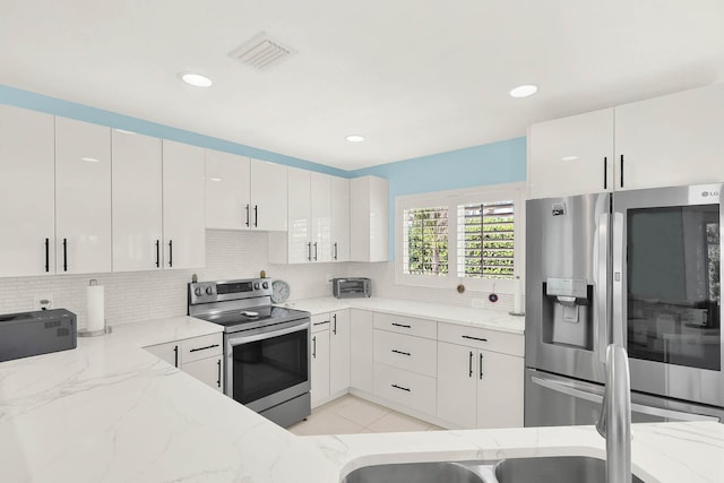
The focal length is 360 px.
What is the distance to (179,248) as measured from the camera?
2.59 metres

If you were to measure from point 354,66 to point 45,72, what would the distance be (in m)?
1.63

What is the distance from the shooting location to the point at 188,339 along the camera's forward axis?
2.32 meters

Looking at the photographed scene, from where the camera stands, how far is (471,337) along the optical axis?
107 inches

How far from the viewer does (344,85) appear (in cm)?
206

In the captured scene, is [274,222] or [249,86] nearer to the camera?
[249,86]

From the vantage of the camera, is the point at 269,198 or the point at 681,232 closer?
the point at 681,232

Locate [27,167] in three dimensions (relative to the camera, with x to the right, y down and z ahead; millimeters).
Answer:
(-1822, -401, 1968)

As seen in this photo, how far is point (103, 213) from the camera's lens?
224 centimetres

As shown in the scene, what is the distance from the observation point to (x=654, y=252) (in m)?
1.88

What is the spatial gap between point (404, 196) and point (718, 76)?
244cm

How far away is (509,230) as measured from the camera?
10.1 ft

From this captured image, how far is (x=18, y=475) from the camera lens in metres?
0.86

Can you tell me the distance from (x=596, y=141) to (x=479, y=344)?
60.8 inches

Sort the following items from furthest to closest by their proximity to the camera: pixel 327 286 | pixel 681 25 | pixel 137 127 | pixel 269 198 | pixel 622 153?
1. pixel 327 286
2. pixel 269 198
3. pixel 137 127
4. pixel 622 153
5. pixel 681 25

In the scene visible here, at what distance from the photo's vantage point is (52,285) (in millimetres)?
2326

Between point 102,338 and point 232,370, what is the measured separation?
2.66 feet

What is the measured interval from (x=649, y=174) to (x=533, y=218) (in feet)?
2.07

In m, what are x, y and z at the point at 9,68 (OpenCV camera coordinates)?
(-1.81, -0.89, 1.85)

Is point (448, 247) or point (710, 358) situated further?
point (448, 247)

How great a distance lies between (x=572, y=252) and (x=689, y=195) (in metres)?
0.59

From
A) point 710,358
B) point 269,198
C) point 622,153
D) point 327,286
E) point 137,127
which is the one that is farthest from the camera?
point 327,286

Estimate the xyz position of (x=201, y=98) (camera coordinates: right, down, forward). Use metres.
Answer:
(-1.00, -0.89, 2.25)
